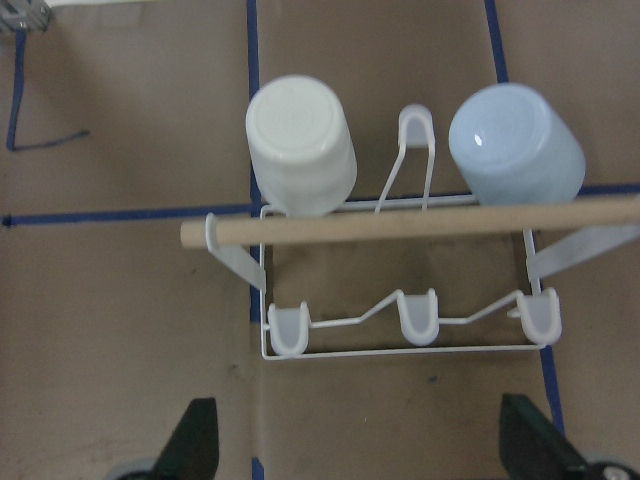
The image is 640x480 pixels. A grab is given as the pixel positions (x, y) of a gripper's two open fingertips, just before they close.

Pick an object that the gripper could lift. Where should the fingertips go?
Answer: [[375, 325], [451, 313]]

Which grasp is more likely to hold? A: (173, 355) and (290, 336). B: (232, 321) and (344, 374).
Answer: B

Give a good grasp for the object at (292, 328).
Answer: [[259, 334], [332, 328]]

